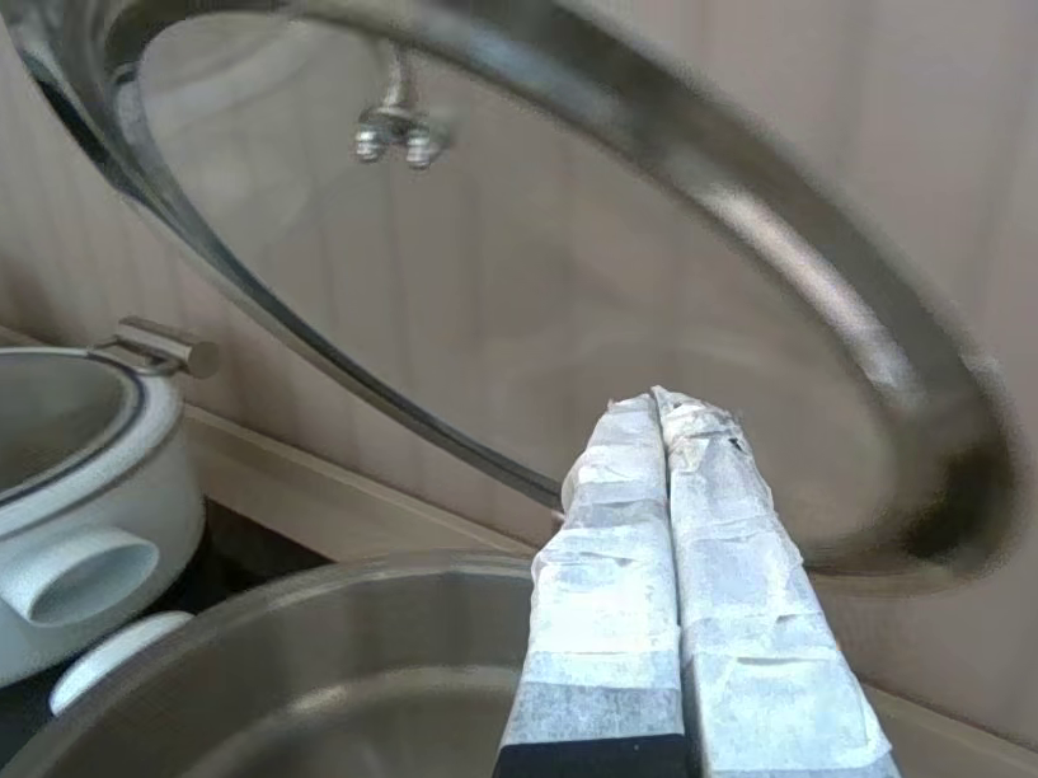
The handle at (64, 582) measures 5.2 centimetres across.
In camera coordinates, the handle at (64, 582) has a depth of 49.5 centimetres.
